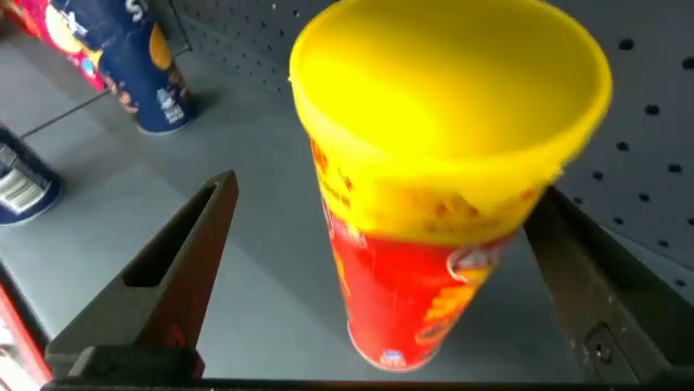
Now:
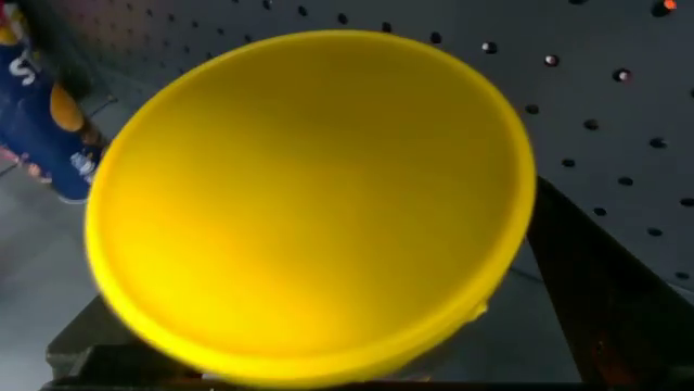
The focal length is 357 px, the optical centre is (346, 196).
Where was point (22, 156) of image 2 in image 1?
[119, 84]
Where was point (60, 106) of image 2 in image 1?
[156, 45]
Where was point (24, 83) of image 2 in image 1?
[134, 18]
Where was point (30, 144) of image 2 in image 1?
[128, 75]
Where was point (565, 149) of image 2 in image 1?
[620, 133]
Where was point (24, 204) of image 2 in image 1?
[109, 130]
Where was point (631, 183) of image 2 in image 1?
[679, 170]
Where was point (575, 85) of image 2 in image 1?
[642, 70]
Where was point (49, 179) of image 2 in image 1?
[135, 109]
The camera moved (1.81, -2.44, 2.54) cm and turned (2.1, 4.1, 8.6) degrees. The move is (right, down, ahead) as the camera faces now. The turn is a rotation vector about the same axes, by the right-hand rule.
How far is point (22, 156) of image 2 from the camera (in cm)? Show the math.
Same point in image 1: (119, 84)
Lens distortion: small
With the camera's turn undone = (119, 84) rotated by (-2.1, -4.1, -8.6) degrees = (70, 131)
Parallax in x = 70 - 22 = 48 px
Pixels from centre = 70 - 346 = -276 px
Depth = (focal length × move right - pixels from centre × move ahead) / parallax = (357 × 1.81 - (-276) × 2.54) / 48 = (646.17 - (-701.04)) / 48 = 1347.21 / 48 = 28.1 cm
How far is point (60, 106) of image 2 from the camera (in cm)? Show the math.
Same point in image 1: (156, 45)
Lens distortion: small
With the camera's turn undone = (156, 45) rotated by (-2.1, -4.1, -8.6) degrees = (104, 87)
Parallax in x = 104 - 60 = 44 px
Pixels from centre = 104 - 346 = -242 px
Depth = (focal length × move right - pixels from centre × move ahead) / parallax = (357 × 1.81 - (-242) × 2.54) / 44 = (646.17 - (-614.68)) / 44 = 1260.85 / 44 = 28.7 cm
